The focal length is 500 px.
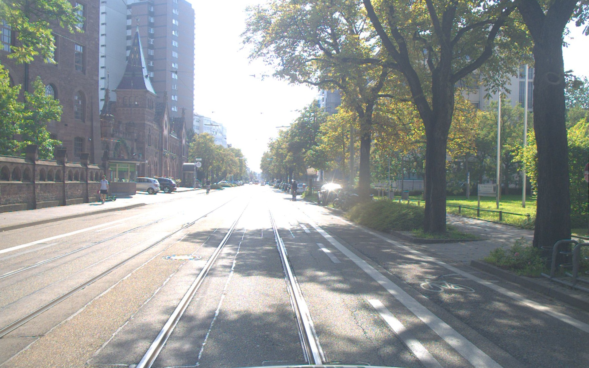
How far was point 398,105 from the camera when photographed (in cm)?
2744

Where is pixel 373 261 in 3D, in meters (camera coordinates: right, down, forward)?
(1.52, 1.56, 10.08)

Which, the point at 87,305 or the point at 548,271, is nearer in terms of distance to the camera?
the point at 87,305

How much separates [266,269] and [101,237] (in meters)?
6.84

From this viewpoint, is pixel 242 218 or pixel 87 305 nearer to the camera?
pixel 87 305

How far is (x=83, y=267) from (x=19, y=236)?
6.68 metres

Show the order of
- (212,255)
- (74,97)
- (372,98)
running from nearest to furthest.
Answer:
(212,255) < (372,98) < (74,97)

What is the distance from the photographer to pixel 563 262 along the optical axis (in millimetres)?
8997

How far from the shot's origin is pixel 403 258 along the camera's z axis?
1070 centimetres

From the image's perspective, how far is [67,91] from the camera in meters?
40.8

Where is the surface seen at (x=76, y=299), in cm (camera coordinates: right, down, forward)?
(-286, 145, 636)

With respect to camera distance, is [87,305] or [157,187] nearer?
[87,305]

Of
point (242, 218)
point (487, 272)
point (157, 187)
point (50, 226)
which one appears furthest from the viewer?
point (157, 187)

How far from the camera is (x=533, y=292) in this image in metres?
7.78

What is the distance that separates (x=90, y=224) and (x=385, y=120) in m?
14.4

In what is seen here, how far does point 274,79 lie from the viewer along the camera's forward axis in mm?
24031

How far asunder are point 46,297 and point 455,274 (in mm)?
6569

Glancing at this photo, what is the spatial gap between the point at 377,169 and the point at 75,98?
3167 centimetres

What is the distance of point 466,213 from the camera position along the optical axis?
78.5 ft

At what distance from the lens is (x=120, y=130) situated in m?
55.5

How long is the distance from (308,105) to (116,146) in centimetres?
2155

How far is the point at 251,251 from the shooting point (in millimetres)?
11248

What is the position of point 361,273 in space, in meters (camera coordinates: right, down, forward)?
(1.09, 1.53, 8.66)
